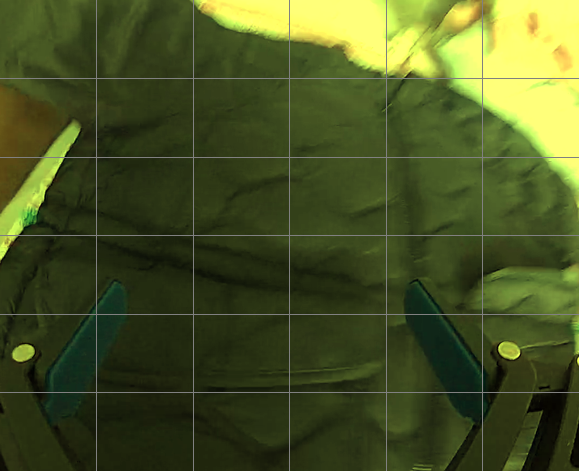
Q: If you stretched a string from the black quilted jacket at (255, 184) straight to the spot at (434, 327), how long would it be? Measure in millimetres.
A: 171 millimeters
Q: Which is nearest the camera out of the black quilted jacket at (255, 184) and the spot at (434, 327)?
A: The spot at (434, 327)
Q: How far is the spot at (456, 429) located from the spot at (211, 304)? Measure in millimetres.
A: 197 millimeters
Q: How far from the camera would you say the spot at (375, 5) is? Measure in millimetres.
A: 651 millimeters
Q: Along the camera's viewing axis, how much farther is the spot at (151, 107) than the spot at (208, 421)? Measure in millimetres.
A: 85 millimeters
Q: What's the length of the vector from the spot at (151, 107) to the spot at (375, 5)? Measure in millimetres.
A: 698 millimeters
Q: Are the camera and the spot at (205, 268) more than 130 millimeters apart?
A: Yes
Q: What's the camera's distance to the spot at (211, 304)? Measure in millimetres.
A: 183 millimeters
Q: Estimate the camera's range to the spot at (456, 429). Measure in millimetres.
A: 190 millimeters
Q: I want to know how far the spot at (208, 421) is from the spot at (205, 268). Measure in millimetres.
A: 90 millimeters
